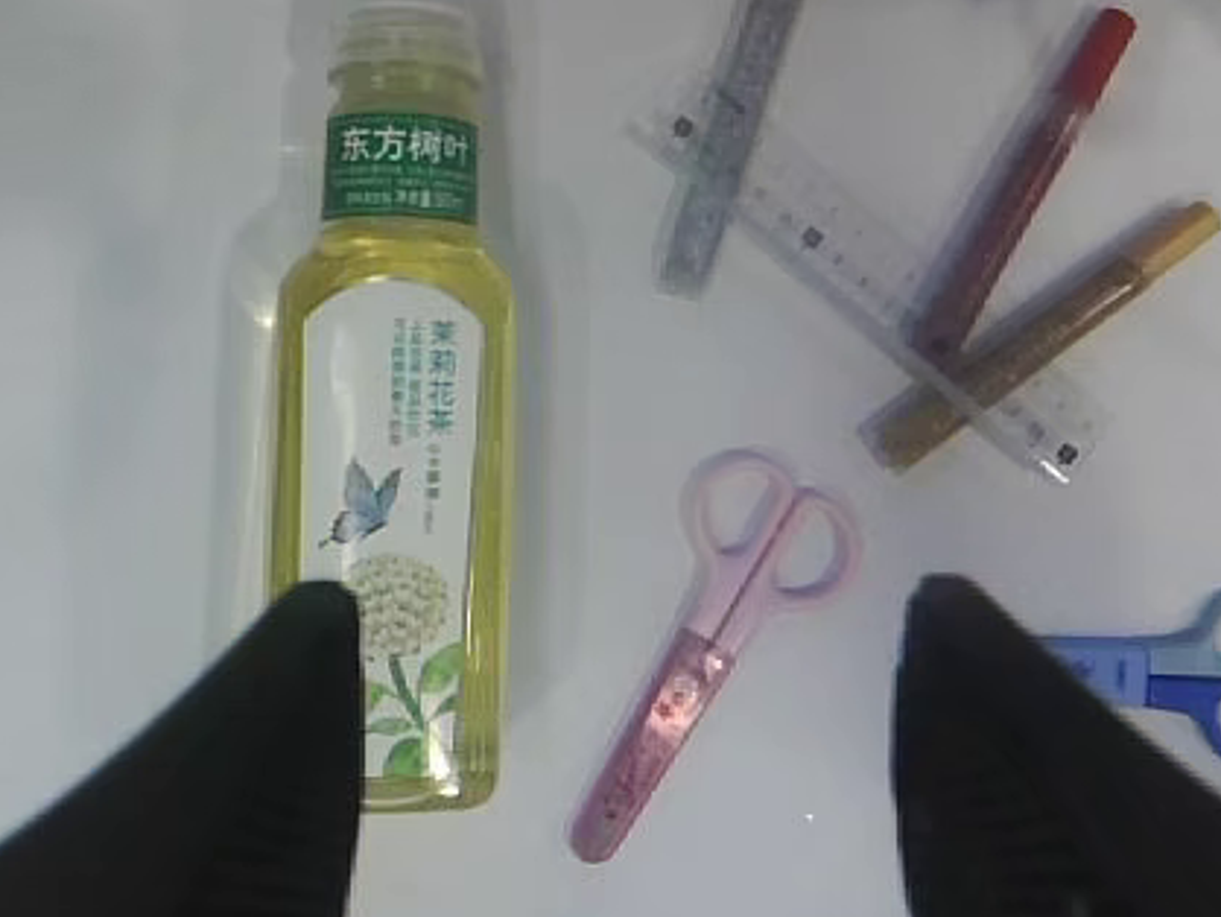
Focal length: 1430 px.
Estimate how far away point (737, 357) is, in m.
0.427
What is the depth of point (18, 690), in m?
0.390
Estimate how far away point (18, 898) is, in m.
0.074
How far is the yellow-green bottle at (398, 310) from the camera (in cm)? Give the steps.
Real span ~ 20.1 cm
Endpoints: (380, 807), (410, 2)
Apparent span = sqrt((410 - 380)**2 + (807 - 2)**2) = 806 px
Depth = focal length * real span / apparent span = 1430 * 20.1 / 806 = 35.7 cm
